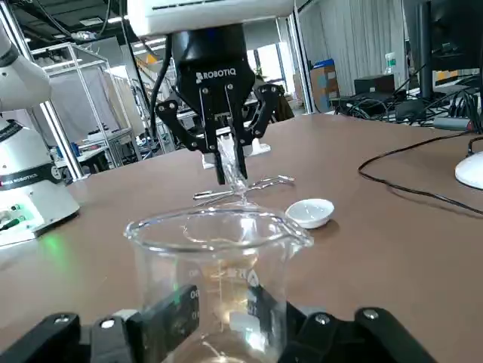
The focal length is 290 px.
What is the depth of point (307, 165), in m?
0.696
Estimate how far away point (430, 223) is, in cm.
36.0
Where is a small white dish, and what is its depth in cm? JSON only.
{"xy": [312, 213], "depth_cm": 41.6}
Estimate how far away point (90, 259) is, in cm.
50.4
